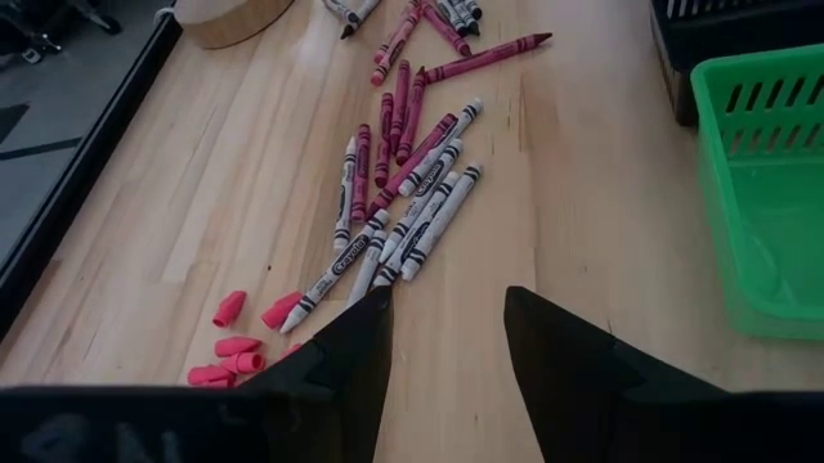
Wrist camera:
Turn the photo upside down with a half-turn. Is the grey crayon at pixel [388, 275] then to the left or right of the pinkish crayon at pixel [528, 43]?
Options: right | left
right

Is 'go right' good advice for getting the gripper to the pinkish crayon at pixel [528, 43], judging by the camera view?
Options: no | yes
yes

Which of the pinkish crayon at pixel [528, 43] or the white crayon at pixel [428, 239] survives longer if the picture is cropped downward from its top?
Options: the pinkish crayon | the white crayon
the white crayon

